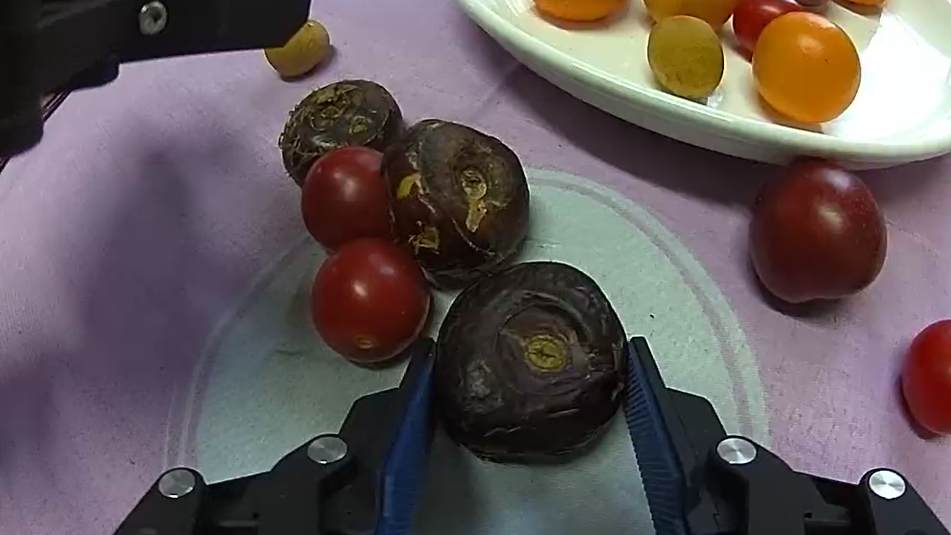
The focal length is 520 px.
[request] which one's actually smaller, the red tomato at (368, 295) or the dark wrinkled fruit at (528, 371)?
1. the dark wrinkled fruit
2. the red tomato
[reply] 2
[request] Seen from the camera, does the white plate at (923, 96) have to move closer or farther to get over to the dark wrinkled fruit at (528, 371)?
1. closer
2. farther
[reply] 1
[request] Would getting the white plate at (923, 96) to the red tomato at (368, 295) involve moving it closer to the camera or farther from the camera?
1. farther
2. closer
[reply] 2
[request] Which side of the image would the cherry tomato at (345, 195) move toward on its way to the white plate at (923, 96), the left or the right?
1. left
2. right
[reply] 2
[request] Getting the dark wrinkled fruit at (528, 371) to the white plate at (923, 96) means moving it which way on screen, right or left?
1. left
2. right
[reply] 2
